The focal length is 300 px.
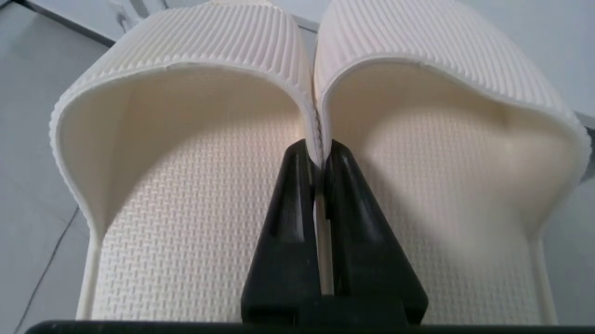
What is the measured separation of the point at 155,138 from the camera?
0.214 meters

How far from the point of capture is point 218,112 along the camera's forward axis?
23.3 cm

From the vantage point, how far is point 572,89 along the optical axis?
399 mm

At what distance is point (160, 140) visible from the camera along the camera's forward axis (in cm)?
21.5

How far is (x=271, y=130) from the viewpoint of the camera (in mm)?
228

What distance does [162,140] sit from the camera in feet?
0.707
